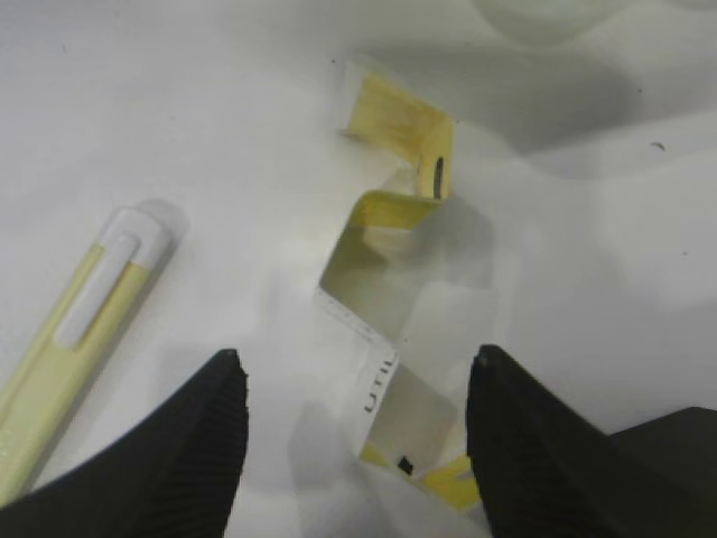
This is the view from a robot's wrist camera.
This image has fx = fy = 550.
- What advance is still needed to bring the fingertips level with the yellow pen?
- 1.4 centimeters
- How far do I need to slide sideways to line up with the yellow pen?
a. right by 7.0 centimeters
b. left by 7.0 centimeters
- b.
